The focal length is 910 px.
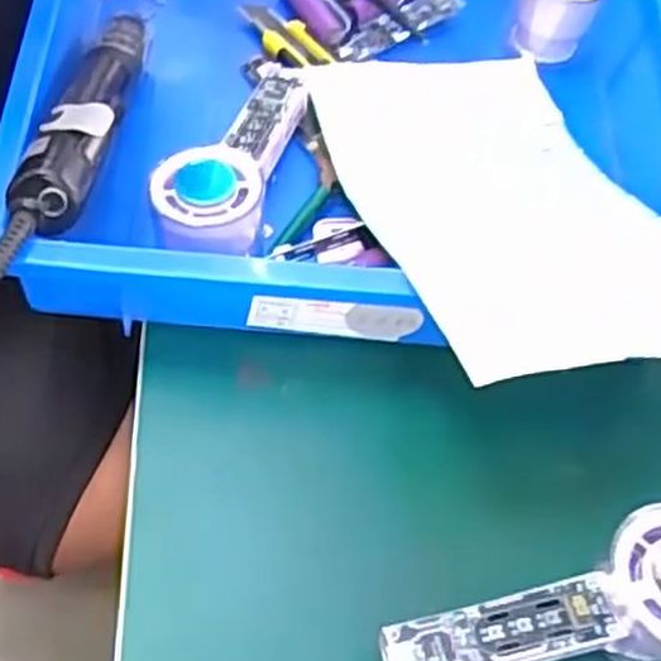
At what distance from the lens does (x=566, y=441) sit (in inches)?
18.76

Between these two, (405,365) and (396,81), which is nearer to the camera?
(405,365)

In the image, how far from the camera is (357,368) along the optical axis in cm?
48.4

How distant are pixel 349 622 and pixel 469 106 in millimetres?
327

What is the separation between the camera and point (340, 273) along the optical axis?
1.377 ft

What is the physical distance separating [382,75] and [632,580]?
1.118 feet

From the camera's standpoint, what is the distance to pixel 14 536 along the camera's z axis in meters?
0.51

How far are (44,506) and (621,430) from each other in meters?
0.31

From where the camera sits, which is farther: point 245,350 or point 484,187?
point 484,187

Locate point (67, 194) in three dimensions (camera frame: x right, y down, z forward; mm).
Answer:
(-122, -64, 410)

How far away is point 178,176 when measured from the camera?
1.490 feet

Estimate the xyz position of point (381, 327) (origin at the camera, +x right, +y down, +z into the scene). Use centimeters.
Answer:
(2.5, -0.2, 47.1)

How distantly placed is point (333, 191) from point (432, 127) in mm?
99

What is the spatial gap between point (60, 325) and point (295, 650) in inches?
7.92

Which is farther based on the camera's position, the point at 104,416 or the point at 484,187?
the point at 484,187

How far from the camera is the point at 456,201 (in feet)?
1.85

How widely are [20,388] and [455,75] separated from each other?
33.8 cm

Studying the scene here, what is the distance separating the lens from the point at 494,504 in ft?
1.51

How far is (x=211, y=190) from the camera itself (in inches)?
17.71

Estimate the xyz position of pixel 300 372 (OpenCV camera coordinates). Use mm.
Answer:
(-17, 21, 480)

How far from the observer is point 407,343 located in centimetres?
49.1
